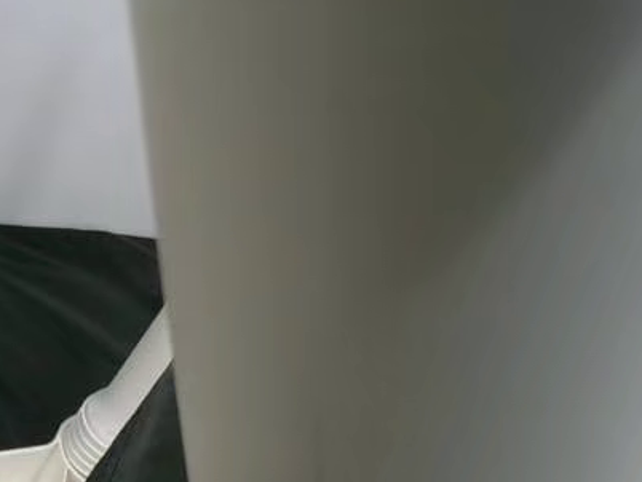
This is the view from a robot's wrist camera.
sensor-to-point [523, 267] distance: 4.7 centimetres.
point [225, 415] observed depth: 5.8 centimetres.
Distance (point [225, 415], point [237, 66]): 3.0 centimetres.
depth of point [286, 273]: 5.1 centimetres.
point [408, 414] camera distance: 5.1 centimetres.
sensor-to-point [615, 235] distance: 4.8 centimetres.
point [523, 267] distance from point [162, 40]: 3.3 centimetres.
